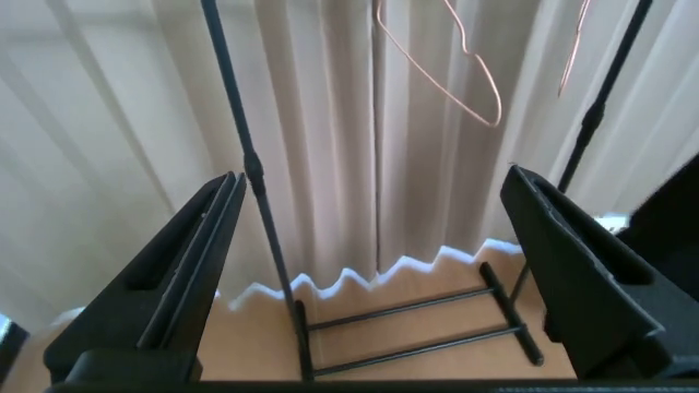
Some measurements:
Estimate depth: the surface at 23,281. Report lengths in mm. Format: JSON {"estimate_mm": 1224}
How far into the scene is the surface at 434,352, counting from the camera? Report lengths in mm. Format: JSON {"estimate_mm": 1263}
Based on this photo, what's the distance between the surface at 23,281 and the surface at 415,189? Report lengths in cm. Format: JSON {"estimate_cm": 139.7}
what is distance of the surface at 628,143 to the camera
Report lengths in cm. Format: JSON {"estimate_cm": 126.4}
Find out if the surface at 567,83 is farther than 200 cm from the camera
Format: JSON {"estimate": false}
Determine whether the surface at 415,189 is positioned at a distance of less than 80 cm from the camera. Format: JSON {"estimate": false}
